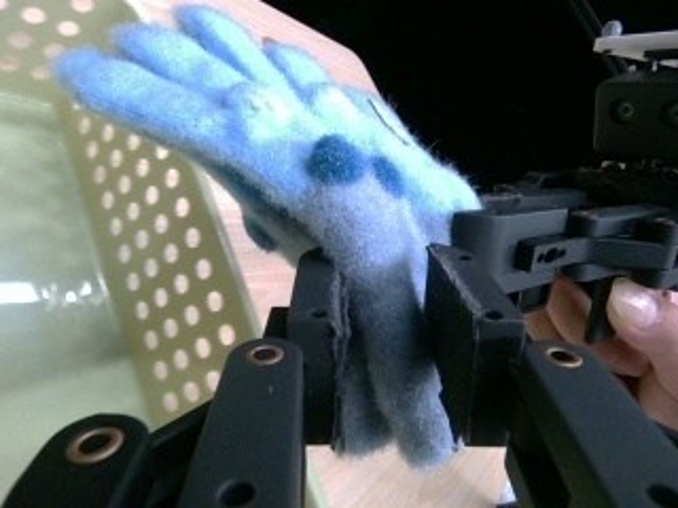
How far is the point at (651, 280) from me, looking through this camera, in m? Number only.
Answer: 0.144
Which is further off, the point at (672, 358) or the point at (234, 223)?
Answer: point at (234, 223)
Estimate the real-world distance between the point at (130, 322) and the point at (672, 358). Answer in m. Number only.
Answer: 0.233
